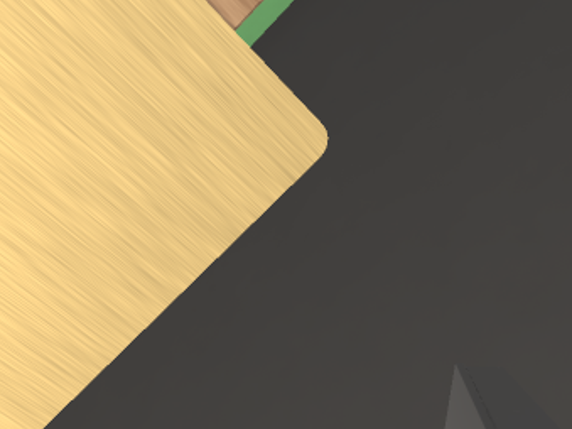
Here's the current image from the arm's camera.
Quick one: how much further out is the surface at x=311, y=174 than the surface at x=129, y=75? [cm]
58.6
Check whether the distance from the camera to the surface at x=429, y=355 is below 34 cm.
No
in the picture how much farther away the surface at x=353, y=328 is than the surface at x=274, y=112
[cm]
35.8
Along the viewing direction, how far away is the surface at x=311, y=404? [cm]
83.9
I want to know how far the surface at x=311, y=404 is from the surface at x=274, y=112. [cm]
39.7
Quick check: how far is the surface at x=129, y=75 from the surface at x=311, y=174? [cm]
59.5
